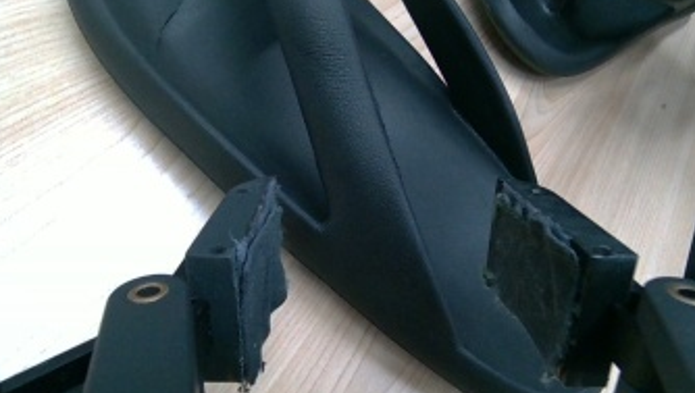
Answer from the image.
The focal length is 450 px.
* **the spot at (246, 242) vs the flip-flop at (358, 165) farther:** The flip-flop at (358, 165).
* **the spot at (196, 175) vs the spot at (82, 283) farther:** The spot at (196, 175).
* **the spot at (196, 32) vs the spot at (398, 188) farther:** The spot at (196, 32).
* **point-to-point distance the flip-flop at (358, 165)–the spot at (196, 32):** 88 mm.
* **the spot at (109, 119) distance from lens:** 164 mm.
